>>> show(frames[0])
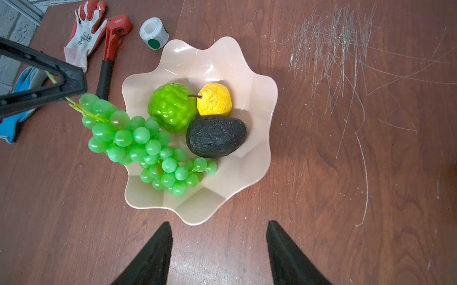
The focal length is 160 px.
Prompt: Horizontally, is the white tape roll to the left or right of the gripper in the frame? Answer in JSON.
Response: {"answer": "left"}

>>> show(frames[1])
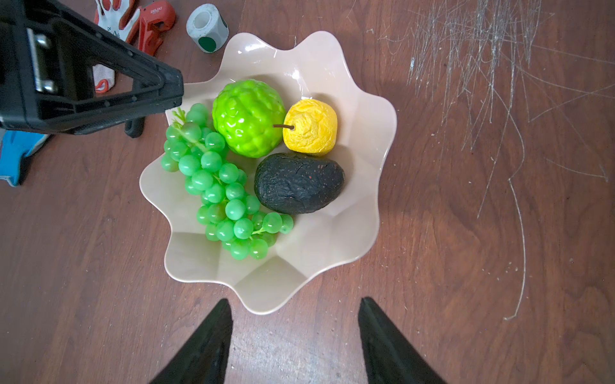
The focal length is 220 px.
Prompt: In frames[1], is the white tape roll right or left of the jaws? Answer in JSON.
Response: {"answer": "left"}

